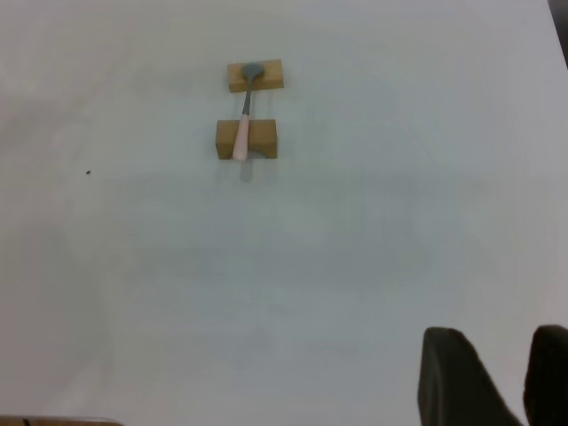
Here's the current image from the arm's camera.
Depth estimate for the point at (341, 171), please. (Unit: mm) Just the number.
538
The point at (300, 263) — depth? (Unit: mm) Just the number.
492
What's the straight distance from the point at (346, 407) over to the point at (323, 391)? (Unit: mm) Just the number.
22
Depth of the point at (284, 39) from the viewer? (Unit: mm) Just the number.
622
